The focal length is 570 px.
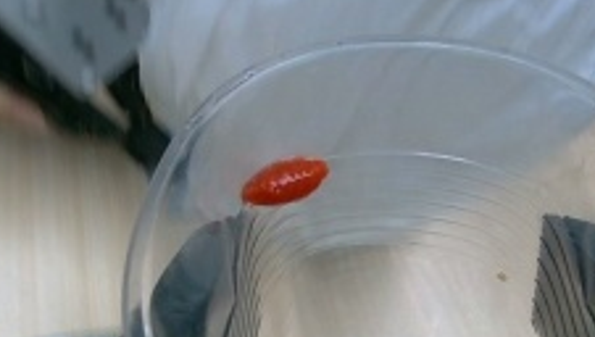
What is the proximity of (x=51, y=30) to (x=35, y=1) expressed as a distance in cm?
1.2

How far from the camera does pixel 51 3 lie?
9.87 inches

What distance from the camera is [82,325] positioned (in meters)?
0.33

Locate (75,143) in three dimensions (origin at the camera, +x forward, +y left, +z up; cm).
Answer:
(39.9, 14.8, 1.6)

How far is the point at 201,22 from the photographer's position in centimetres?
20.3

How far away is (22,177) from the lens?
0.38 metres

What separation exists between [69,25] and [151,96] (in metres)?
0.05

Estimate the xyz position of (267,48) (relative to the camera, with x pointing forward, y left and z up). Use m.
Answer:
(0.202, 0.010, 0.041)

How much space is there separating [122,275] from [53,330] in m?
0.05

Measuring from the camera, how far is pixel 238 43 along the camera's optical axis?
20.3 cm

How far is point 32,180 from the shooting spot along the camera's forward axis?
0.38 metres

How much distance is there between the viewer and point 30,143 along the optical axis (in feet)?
1.29

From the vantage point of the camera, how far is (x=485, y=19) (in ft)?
0.64

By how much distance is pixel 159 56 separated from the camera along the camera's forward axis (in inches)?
9.37

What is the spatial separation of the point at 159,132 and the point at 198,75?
0.15 meters

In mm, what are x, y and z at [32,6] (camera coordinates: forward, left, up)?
(246, 106, 64)
